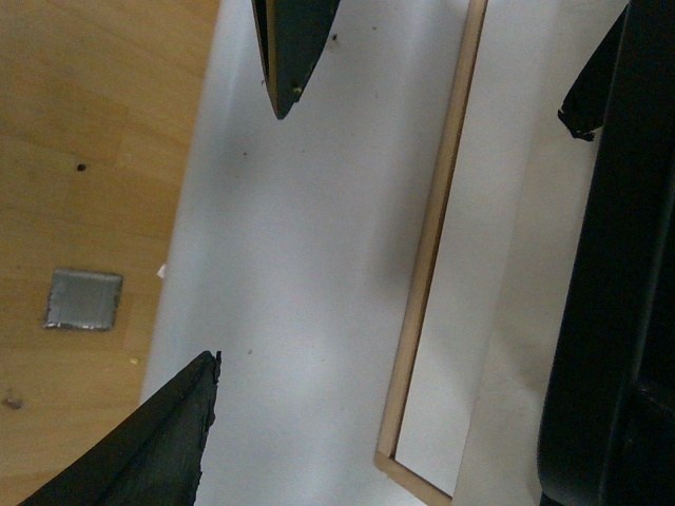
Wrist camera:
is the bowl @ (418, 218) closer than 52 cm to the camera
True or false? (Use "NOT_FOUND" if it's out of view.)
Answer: NOT_FOUND
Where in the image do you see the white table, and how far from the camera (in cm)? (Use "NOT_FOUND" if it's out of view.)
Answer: (307, 264), 24.1 cm
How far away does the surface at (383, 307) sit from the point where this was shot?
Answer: 27.9 cm
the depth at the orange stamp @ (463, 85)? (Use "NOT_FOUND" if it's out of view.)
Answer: NOT_FOUND
